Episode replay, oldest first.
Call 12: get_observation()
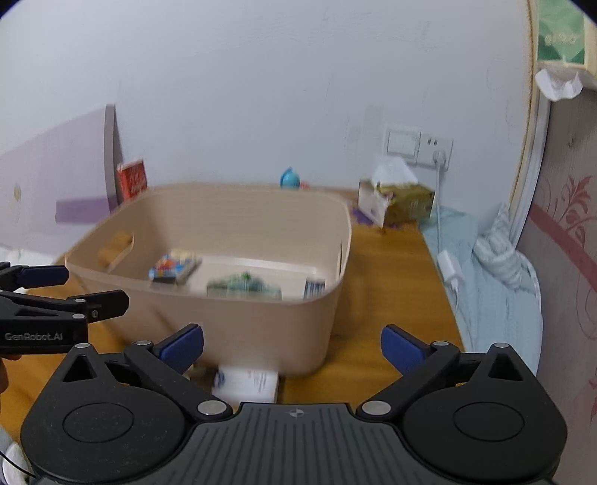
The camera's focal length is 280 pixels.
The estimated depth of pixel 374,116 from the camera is 57.5cm.
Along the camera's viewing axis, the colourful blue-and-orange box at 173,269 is 36.6cm out.
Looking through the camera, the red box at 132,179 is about 52.2cm away.
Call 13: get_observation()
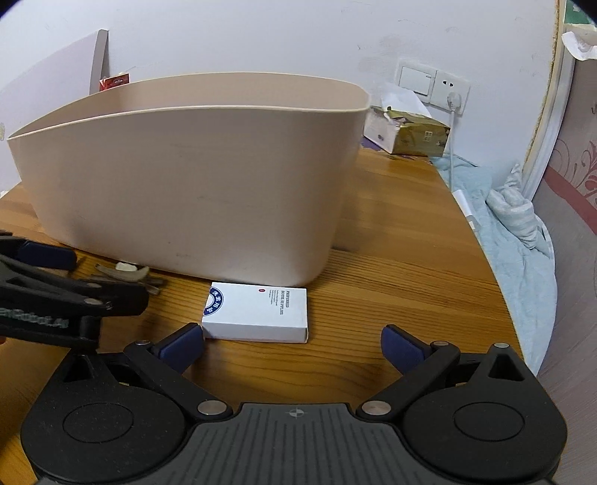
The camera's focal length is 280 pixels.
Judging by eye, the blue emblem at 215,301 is 15.6cm from the camera.
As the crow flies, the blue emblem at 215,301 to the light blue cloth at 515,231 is 52.8cm.
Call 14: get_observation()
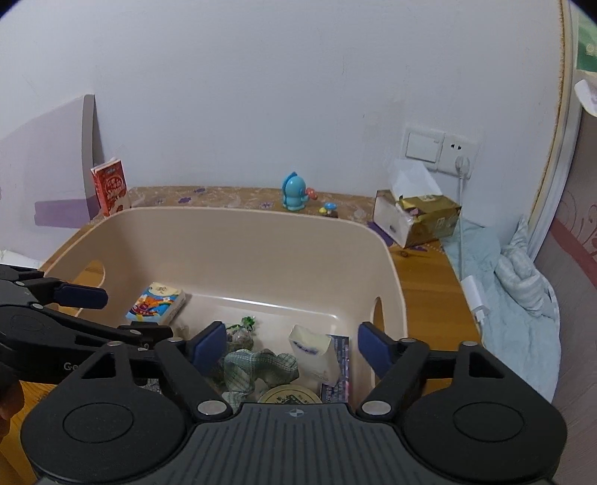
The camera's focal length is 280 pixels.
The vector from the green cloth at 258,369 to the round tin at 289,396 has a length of 3.2cm.
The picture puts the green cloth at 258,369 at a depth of 20.1cm.
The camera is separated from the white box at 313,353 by 21.7cm.
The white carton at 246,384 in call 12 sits 24.0cm from the camera.
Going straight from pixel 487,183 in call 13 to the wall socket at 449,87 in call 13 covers 23.2cm.
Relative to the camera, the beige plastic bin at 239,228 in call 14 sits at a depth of 27.5cm.
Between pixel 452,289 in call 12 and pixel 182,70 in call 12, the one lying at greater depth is pixel 182,70 in call 12.
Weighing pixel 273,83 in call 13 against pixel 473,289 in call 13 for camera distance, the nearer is pixel 473,289 in call 13.
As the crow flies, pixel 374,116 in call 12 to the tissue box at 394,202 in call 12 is 24.8cm.
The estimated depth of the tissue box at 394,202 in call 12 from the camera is 49.0cm.
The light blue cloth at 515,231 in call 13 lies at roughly 40.6cm from the camera.
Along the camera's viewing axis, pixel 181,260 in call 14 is 30.9cm out.
